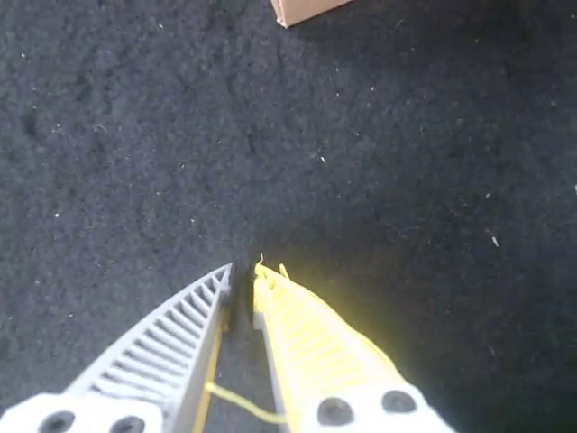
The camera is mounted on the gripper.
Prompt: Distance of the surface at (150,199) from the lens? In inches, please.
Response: 5.8 in or so.

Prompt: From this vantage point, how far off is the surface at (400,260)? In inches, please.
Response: 5.3 in.

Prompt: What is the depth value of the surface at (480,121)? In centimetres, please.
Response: The depth is 13.5 cm.

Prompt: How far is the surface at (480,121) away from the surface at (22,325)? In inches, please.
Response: Somewhere around 6.9 in.

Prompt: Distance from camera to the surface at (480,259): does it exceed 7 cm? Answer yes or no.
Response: Yes.

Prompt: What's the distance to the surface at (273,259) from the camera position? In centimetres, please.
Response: About 14.1 cm from the camera.

